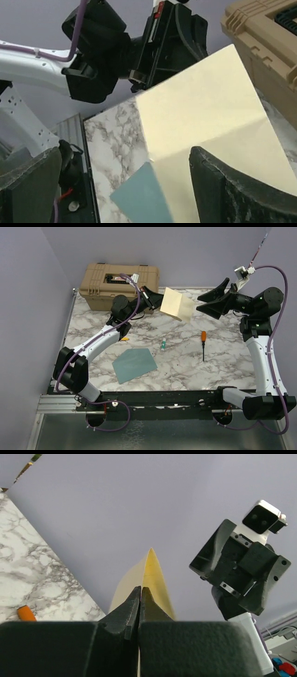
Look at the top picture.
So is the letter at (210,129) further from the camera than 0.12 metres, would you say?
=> yes
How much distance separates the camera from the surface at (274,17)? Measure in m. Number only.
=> 0.599
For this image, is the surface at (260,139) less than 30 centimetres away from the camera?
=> yes
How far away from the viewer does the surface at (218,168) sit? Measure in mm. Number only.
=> 107
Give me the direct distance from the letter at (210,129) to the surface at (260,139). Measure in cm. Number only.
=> 3.8
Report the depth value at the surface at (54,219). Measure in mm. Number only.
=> 688
